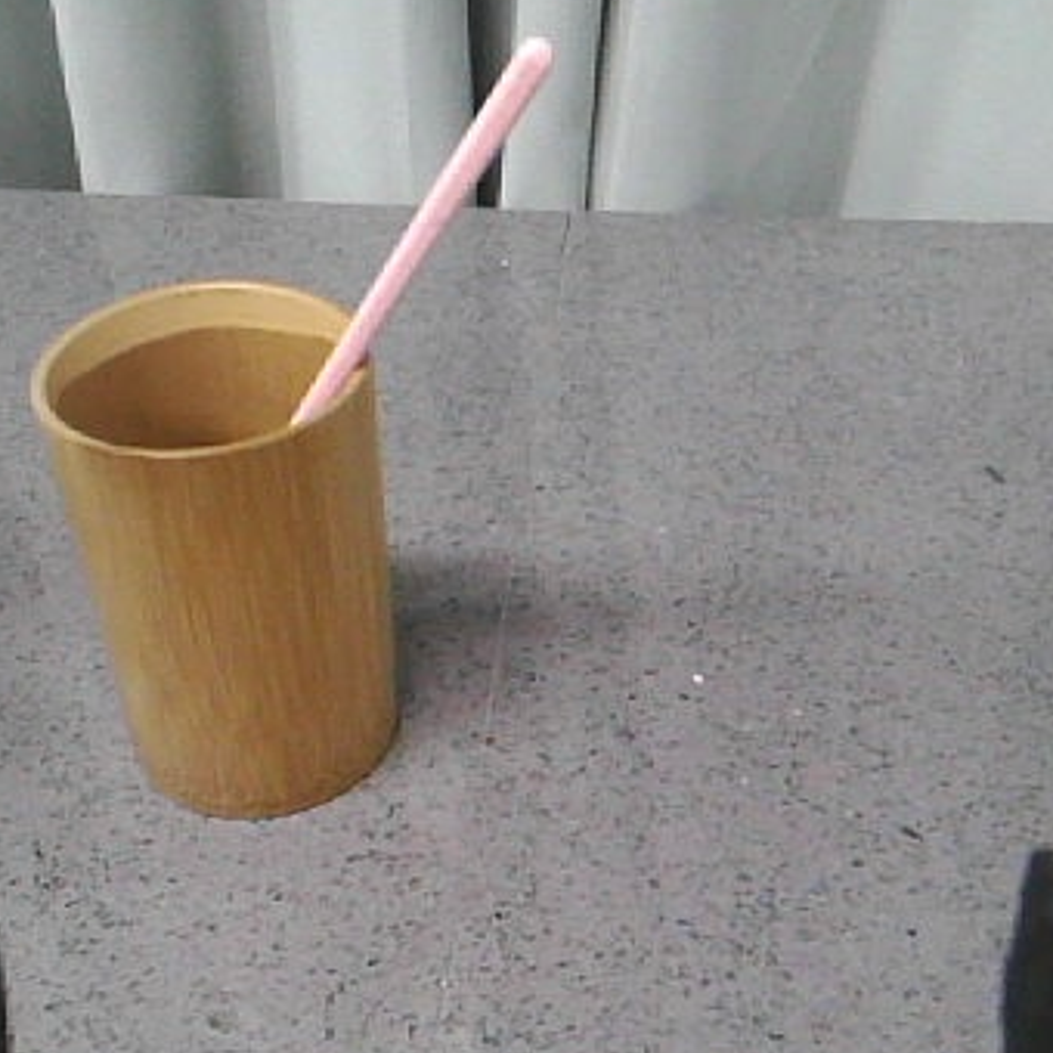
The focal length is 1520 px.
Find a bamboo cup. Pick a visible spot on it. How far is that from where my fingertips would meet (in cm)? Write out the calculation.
Where the fingertips would meet: pixel (539, 977), depth ≈ 11.7 cm
Bamboo cup: pixel (233, 531), depth ≈ 35.9 cm
Forward = object depth − fingertip depth = 35.9 − 11.7 = 24.2 cm
Right of the fingertips ≈ -6.6 cm
Down from the fingertips ≈ -3.8 cm
Straight-line distance = √(forward² + right² + down²) = √(24.2² + (-6.6)² + (-3.8)²) = 25.4 cm
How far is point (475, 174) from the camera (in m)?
0.33
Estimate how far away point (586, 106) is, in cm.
67.8
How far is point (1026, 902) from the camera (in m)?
0.11
